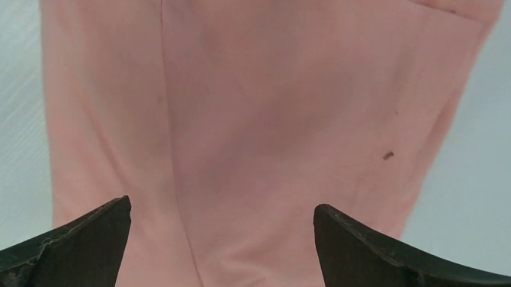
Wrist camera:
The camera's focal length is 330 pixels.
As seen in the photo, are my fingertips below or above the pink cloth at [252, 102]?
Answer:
below
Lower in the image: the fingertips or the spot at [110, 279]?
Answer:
the spot at [110, 279]
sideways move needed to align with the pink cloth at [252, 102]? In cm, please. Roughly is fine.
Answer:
right 2 cm
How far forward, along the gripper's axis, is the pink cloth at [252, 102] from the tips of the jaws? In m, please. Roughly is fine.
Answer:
0.07 m
